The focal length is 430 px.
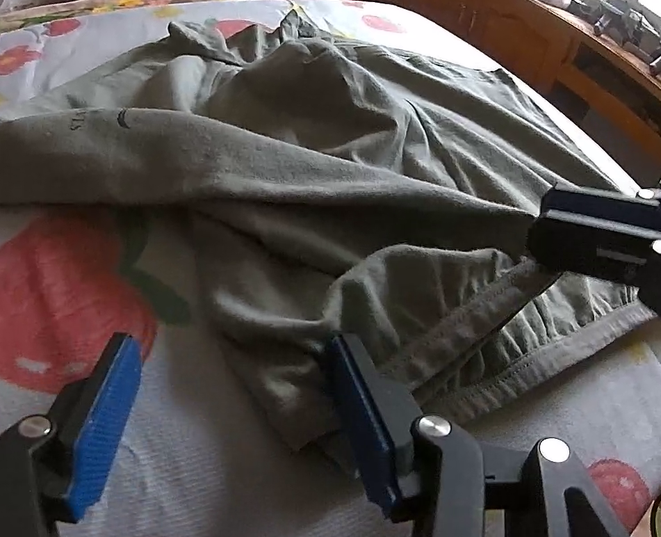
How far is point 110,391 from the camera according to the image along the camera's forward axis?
8.6 centimetres

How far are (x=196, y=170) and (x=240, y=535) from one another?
119mm

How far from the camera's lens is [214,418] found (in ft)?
0.378

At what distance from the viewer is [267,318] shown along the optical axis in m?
0.128

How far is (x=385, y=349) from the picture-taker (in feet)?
0.427

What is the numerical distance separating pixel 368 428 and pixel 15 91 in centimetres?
26.2

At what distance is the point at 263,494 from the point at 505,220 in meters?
0.131

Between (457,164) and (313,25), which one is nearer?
(457,164)

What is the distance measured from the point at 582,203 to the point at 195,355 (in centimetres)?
15.4

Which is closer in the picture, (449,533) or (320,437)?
(449,533)

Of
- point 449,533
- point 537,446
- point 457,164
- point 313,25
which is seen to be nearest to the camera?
point 449,533

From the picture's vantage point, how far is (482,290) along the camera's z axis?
0.137 m

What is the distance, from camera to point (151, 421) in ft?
0.358

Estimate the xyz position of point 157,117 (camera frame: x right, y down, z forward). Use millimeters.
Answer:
(-66, -59, 150)

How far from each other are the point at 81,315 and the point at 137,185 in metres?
0.052

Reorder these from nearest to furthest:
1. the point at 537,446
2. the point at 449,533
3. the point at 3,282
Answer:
the point at 449,533, the point at 537,446, the point at 3,282

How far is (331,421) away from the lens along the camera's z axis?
0.378ft

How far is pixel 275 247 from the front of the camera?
0.145m

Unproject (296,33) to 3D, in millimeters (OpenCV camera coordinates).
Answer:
(-19, -174, 284)

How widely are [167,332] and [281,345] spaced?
0.037 m

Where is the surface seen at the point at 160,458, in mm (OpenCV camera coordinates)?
(-44, 54, 103)

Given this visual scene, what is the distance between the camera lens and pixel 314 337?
0.124 m

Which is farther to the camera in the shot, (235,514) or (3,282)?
(3,282)
